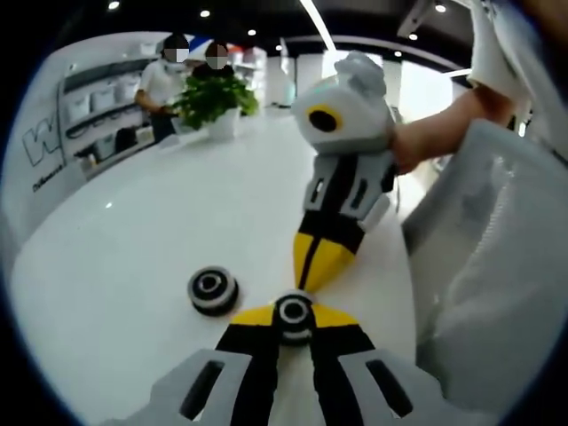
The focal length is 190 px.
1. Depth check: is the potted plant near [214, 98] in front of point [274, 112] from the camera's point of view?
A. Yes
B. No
A
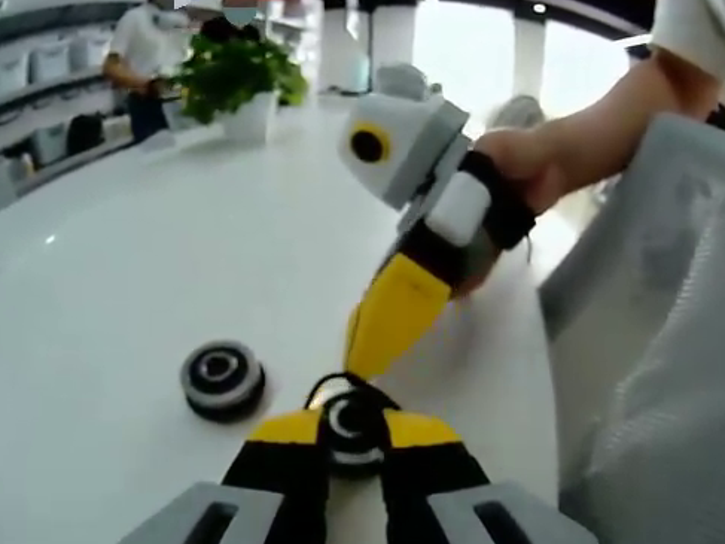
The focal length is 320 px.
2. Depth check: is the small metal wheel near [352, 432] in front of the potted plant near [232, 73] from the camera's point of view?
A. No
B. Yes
B
